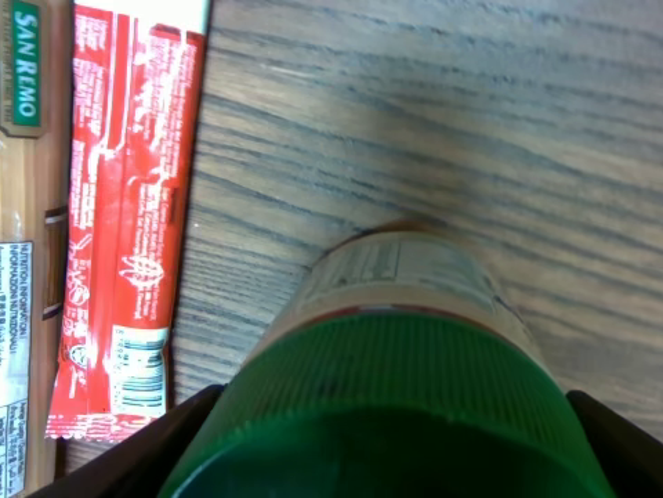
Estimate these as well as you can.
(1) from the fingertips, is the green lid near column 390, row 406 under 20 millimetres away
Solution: No
